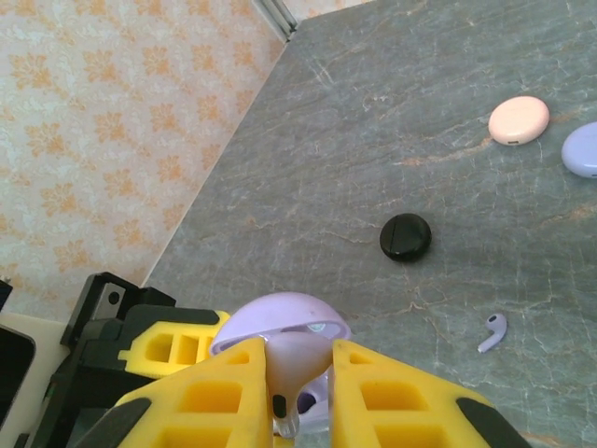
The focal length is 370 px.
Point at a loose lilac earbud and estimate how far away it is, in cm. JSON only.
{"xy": [497, 330], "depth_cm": 27.3}
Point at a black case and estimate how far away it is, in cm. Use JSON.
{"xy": [405, 237], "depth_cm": 34.3}
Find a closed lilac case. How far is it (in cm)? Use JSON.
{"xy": [582, 150], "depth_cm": 28.7}
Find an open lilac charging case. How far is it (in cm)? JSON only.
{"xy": [280, 317], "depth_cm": 11.6}
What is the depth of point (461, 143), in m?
0.38
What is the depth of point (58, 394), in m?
0.14
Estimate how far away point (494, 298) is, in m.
0.29
